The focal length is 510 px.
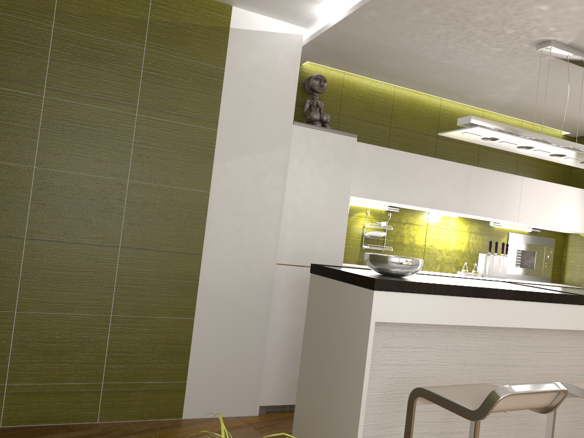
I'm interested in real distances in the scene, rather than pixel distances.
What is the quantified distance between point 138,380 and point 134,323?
365 mm

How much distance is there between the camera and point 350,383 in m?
2.38

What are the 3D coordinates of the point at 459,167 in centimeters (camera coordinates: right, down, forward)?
(145, -45, 438)

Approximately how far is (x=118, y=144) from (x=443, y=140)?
2974mm

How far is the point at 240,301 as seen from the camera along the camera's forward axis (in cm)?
346

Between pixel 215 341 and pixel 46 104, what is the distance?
1.80 meters

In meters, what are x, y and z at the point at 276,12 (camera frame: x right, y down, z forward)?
(-0.11, -1.39, 3.40)

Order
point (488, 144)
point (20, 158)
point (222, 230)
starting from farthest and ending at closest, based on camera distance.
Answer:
point (222, 230), point (488, 144), point (20, 158)

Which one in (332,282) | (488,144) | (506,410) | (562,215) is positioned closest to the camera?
(506,410)

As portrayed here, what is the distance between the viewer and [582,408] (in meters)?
3.20

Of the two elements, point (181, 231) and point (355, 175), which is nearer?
point (181, 231)

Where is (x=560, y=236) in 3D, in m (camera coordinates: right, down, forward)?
(2.86, 0.19, 5.39)

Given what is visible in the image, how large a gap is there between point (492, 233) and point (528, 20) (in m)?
2.53

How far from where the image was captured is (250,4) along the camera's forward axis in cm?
333

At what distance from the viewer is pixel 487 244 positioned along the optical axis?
4.98m

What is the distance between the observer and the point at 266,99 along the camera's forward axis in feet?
11.5

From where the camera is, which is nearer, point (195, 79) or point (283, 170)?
point (195, 79)

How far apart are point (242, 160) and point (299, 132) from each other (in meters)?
0.48

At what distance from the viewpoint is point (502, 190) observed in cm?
459

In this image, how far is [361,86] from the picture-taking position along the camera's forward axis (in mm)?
4346

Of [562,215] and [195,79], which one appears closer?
[195,79]

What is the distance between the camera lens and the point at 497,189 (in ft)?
15.0

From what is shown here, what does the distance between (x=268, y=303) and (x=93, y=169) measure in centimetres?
144
